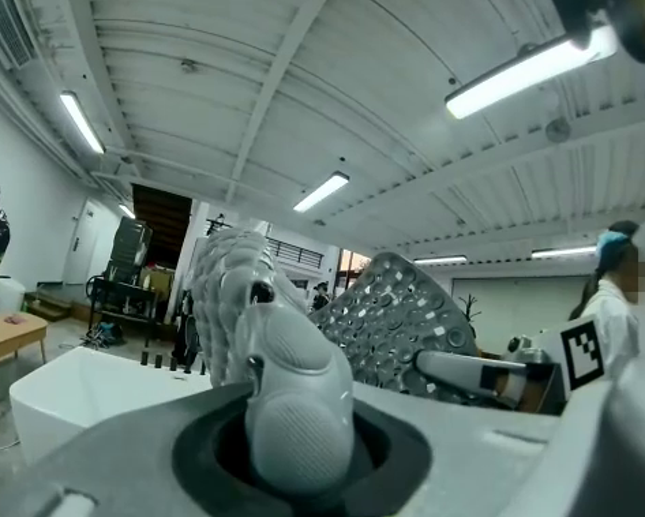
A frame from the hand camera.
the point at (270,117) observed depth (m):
1.69
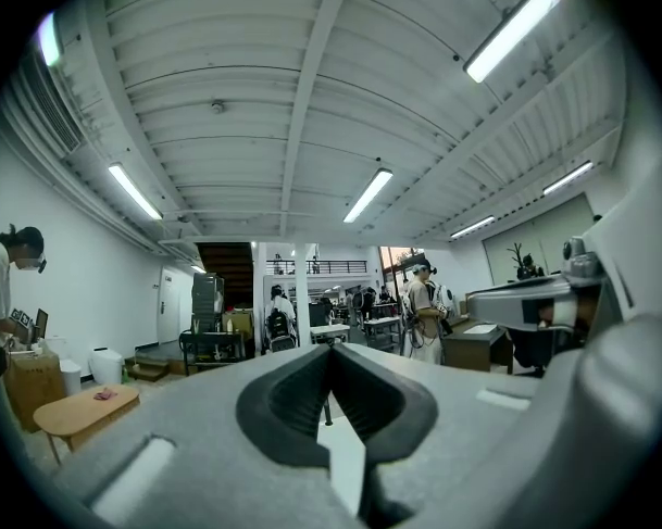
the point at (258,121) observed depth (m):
1.09
